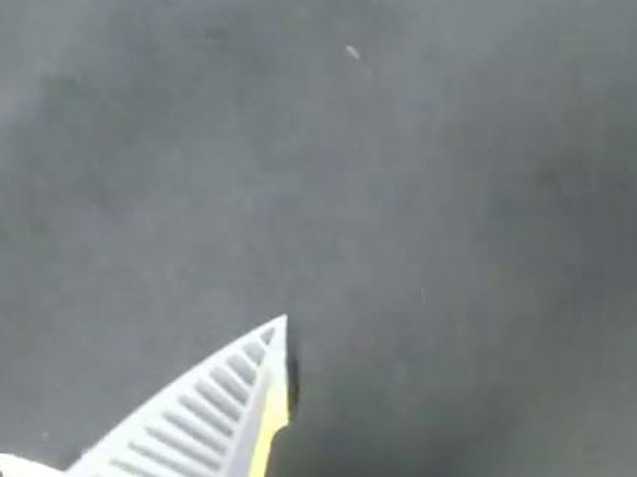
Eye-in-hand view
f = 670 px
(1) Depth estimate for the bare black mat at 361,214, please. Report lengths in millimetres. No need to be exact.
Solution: 250
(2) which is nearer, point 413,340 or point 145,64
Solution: point 145,64
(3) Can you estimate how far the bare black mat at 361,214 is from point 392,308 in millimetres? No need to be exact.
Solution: 41
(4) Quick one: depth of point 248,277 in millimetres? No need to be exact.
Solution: 254
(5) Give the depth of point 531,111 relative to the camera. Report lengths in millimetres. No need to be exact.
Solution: 244
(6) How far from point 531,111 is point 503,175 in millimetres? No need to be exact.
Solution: 25
